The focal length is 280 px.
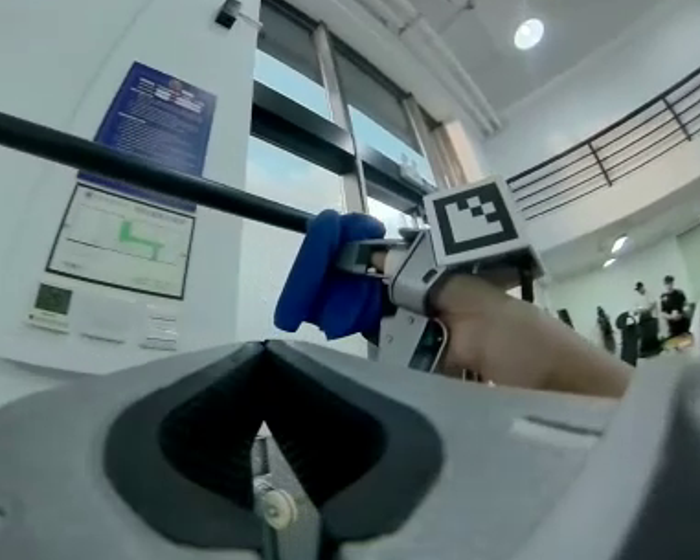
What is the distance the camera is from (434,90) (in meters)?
3.51

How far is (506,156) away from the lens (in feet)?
15.32

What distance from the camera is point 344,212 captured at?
1.71 m

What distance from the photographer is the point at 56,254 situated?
13.35 inches

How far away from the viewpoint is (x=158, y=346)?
491 millimetres

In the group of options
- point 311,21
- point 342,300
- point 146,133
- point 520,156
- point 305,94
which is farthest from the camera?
point 520,156

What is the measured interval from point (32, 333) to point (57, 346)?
0.178 feet

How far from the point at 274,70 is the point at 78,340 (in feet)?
7.01

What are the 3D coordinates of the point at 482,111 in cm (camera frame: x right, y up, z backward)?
(244.3, 270.0, -424.2)

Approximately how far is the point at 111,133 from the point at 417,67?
12.739 ft

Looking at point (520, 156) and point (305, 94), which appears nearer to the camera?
point (305, 94)

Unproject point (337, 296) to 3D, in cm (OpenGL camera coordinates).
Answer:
(-1.2, -1.6, -27.8)

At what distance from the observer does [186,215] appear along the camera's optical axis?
57.0 centimetres

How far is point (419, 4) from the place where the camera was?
105.47 inches

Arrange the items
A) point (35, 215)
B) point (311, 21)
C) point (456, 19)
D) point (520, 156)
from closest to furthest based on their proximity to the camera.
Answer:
point (35, 215) → point (311, 21) → point (456, 19) → point (520, 156)

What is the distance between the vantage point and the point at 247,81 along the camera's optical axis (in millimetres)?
811

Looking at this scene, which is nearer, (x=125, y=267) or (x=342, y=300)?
(x=342, y=300)

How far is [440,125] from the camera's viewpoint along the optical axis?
416.7cm

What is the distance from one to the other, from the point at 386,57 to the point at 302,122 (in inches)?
96.77

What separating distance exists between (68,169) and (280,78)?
1851 mm

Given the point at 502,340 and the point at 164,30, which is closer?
the point at 502,340

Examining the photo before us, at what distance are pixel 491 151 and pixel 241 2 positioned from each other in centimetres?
516.3

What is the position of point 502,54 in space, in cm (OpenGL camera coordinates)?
(284.5, 346.7, -366.4)
